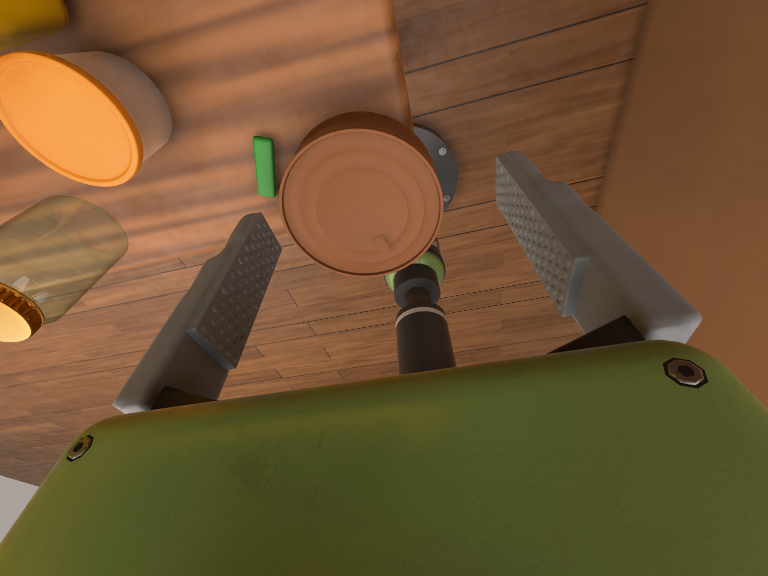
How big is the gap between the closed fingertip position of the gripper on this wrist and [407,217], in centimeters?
21.7

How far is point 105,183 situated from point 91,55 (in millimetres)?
107

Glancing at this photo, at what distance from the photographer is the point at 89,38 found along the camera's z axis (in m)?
0.28

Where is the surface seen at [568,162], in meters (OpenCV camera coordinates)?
(0.707, -0.481, 1.188)

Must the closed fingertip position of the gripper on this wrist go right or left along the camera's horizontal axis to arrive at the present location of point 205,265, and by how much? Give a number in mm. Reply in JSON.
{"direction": "left", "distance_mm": 64}

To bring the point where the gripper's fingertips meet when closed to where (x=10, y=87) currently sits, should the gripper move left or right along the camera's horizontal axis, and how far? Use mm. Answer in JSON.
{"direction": "left", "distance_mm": 291}

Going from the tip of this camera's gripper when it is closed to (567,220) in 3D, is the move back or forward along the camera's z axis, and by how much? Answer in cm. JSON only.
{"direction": "back", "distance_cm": 5.6}

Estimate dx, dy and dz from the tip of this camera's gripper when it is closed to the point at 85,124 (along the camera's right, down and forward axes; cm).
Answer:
(-25.0, -10.2, 12.2)

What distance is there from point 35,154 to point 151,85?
0.12 metres

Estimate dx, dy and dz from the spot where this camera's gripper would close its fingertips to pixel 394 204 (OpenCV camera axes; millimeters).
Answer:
(14, -55, 200)

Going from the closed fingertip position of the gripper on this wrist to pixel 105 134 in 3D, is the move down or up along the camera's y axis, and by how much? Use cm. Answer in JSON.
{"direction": "up", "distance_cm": 9.6}

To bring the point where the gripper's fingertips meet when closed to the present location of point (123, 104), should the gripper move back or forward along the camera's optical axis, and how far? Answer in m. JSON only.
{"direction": "forward", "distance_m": 0.124}

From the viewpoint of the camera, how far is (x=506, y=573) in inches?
1.21

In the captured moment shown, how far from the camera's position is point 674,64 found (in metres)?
0.83

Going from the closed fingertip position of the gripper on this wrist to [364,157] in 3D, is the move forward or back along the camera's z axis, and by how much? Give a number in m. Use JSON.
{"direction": "forward", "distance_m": 0.165}

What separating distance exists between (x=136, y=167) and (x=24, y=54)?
92mm

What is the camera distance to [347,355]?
2027mm

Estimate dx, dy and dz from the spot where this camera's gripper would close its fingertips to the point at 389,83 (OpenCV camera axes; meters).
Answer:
(0.008, -0.169, 0.171)

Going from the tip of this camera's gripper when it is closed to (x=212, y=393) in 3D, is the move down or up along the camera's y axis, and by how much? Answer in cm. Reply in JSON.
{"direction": "down", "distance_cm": 7.0}

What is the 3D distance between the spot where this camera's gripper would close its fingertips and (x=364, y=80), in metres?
0.24
